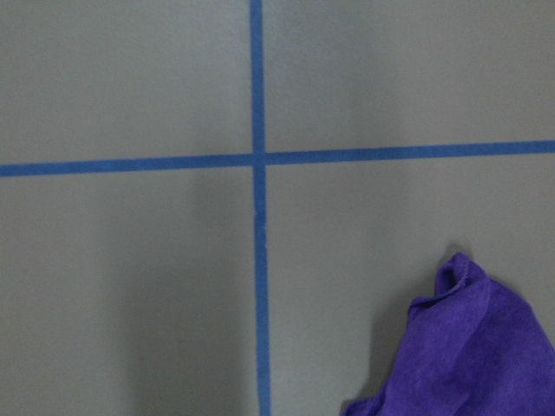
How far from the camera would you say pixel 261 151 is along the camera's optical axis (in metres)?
0.32

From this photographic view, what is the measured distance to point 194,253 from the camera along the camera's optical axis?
31.2cm

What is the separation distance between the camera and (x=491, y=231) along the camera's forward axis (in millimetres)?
309

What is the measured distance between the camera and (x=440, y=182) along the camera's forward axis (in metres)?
0.31

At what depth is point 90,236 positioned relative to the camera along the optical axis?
0.31 m

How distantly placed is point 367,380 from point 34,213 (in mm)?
290

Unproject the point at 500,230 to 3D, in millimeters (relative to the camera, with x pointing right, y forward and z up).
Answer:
(171, 309, -18)

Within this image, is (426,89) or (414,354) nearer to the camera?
(414,354)

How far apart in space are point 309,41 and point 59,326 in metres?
0.30

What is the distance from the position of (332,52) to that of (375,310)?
0.673ft

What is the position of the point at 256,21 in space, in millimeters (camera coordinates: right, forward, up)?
(-18, 321, 148)

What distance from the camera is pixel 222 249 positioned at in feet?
1.02

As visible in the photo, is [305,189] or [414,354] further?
[305,189]

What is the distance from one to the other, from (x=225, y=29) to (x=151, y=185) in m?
0.14

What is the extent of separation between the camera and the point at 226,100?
31.8 cm

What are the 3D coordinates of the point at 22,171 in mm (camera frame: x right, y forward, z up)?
(-204, 318, 28)

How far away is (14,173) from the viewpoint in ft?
1.04

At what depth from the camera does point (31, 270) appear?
314mm

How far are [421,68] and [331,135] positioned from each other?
0.09 m

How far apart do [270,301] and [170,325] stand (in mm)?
79
